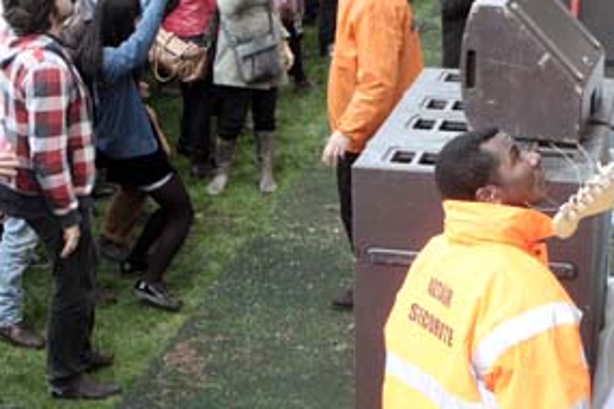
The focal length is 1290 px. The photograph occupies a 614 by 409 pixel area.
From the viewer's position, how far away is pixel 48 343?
565cm

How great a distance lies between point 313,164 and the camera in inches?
338

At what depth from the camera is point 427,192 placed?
149 inches

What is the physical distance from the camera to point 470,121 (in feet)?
12.9

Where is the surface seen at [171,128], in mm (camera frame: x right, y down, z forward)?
(-932, -528, 9004)

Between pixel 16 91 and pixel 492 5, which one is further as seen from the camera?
pixel 16 91

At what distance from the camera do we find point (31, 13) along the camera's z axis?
16.4 ft

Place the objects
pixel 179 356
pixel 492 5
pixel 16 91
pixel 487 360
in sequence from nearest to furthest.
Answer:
pixel 487 360
pixel 492 5
pixel 16 91
pixel 179 356

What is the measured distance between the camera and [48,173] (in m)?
5.14

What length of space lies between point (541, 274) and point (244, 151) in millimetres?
5940

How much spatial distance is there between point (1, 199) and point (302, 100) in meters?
4.79

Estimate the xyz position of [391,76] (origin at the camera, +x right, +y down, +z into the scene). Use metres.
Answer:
(0.38, -0.59, 5.91)

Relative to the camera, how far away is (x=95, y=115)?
627 cm

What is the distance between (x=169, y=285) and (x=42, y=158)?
1.84 meters

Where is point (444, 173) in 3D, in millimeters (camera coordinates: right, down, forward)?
(340, -77, 3176)

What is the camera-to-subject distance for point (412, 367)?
3.14 m

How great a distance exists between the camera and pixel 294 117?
9.49 metres

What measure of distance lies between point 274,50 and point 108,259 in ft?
5.39

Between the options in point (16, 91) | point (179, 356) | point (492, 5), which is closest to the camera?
point (492, 5)

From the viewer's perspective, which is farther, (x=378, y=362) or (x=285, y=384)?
(x=285, y=384)

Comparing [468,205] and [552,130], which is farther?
[552,130]

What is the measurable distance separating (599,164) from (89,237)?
8.04 ft

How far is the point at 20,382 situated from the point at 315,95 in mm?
4615
